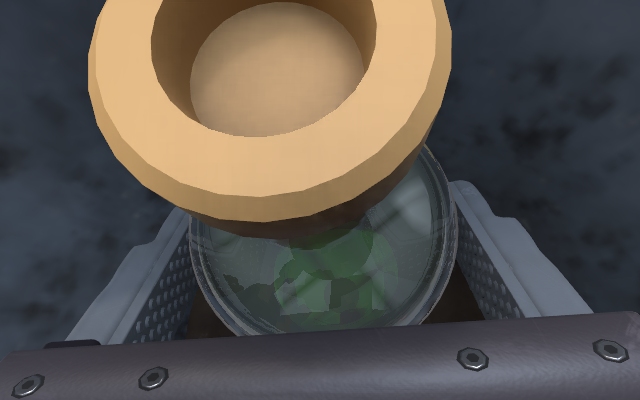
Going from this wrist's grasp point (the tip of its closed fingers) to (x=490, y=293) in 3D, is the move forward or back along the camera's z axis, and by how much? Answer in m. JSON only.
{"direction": "back", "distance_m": 0.049}

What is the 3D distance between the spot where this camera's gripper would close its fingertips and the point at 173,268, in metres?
0.059

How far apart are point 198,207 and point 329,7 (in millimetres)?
31

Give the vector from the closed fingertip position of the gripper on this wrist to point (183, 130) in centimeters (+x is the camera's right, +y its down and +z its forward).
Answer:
(-1.5, -1.3, -12.0)

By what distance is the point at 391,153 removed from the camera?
4.2 centimetres

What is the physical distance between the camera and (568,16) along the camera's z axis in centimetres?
13.4

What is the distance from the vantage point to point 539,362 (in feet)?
0.216

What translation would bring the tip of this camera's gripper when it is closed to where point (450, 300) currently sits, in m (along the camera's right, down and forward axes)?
(0.099, 0.071, 0.172)

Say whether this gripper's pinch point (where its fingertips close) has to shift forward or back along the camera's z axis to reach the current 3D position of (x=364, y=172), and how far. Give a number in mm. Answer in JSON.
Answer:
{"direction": "back", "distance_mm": 122}

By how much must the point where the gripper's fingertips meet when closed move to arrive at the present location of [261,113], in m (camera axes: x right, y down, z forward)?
(-0.008, -0.016, -0.110)

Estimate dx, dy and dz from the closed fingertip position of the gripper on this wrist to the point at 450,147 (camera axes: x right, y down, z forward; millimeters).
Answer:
(71, -35, 80)

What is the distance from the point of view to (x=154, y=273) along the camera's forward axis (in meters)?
0.121

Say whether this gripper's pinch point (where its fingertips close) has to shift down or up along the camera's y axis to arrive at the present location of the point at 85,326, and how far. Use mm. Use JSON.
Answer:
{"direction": "down", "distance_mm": 24}

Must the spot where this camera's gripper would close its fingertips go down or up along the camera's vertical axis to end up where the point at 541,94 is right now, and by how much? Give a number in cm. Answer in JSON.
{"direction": "up", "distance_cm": 4.6}

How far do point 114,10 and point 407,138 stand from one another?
1.36 inches

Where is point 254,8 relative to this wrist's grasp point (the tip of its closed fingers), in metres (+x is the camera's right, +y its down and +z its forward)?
(-0.010, -0.031, -0.106)

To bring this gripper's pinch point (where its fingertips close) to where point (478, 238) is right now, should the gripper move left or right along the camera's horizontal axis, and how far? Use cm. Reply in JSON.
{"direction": "right", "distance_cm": 4.3}

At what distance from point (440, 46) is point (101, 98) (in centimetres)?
3.5

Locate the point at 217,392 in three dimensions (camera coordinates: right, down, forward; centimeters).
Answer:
(-1.6, 2.9, 6.6)

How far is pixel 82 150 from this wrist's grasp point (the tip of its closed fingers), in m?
0.100
